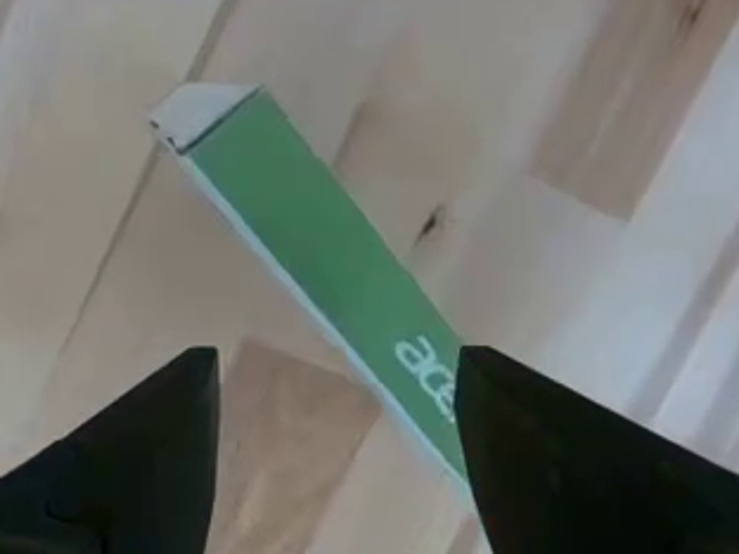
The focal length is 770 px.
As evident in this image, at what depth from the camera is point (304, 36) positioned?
19.3 centimetres

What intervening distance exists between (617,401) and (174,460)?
205 mm

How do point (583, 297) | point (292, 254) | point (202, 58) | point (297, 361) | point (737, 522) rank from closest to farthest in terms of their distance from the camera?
point (737, 522), point (292, 254), point (202, 58), point (297, 361), point (583, 297)

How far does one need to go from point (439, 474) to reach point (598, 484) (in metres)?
0.174

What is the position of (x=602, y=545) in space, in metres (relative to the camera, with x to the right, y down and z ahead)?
(0.021, 0.024, 0.073)

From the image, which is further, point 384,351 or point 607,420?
point 384,351

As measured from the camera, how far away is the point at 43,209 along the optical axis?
0.183 meters

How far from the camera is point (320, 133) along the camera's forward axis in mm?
201

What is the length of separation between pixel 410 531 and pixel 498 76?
139mm

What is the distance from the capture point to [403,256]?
0.219 metres

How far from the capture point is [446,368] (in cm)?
13.3

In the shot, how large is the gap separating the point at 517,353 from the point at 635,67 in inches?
3.51

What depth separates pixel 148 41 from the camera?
181mm

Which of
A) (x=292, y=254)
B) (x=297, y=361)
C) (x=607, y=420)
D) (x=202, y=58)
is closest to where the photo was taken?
(x=607, y=420)

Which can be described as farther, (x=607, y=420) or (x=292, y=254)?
(x=292, y=254)

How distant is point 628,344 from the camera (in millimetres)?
251

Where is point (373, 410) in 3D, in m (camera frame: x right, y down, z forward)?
(0.000, 0.039, 0.228)

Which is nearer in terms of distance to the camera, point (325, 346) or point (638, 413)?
point (325, 346)

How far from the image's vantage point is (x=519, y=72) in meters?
0.214

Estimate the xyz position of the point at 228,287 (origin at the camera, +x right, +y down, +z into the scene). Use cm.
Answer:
(-3.8, 0.3, 20.4)

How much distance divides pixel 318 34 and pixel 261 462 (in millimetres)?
120

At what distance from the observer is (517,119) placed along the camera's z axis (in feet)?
0.716

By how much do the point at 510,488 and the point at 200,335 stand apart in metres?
0.130
